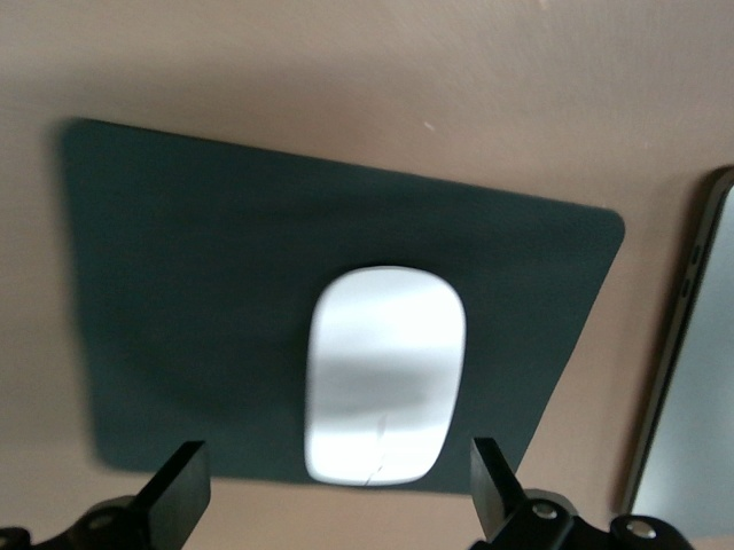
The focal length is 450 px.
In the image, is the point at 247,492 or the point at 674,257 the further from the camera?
the point at 247,492

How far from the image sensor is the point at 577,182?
16.2 centimetres

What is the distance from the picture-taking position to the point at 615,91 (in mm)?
149

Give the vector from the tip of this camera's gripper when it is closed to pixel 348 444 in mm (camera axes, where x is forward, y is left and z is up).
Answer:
(21, -1, -6)

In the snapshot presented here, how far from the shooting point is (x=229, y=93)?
5.56 inches

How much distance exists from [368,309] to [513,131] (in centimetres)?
8.0

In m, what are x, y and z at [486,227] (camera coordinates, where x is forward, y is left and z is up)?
(0.168, -0.044, 0.020)

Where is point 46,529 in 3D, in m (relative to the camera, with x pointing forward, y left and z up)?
(0.225, 0.165, -0.127)

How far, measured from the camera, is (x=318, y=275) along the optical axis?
0.172 metres

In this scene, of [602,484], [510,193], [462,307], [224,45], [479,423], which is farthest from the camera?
[602,484]

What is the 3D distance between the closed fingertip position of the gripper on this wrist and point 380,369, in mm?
32

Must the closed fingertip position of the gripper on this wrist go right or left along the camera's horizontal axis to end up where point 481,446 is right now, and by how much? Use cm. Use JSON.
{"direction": "right", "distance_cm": 4.6}

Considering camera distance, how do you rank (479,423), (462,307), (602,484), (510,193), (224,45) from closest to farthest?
(224,45) → (510,193) → (462,307) → (479,423) → (602,484)

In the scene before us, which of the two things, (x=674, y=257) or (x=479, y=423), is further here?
(x=479, y=423)

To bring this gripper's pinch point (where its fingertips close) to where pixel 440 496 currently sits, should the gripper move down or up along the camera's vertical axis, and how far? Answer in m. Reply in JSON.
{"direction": "down", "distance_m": 0.053}

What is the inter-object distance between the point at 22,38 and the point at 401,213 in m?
0.128

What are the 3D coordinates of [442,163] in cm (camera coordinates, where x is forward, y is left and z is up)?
(15.6, -2.5, 4.1)

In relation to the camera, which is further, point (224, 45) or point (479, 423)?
point (479, 423)

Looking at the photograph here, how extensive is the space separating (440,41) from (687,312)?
0.477 ft

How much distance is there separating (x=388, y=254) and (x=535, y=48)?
0.084m

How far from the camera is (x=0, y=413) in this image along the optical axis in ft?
0.626

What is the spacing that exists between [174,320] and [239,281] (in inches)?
1.26

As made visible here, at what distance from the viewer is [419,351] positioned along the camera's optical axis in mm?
167

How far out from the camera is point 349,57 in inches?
5.47

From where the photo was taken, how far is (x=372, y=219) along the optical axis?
163 mm

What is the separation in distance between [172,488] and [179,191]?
95mm

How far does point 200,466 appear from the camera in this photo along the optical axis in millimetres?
144
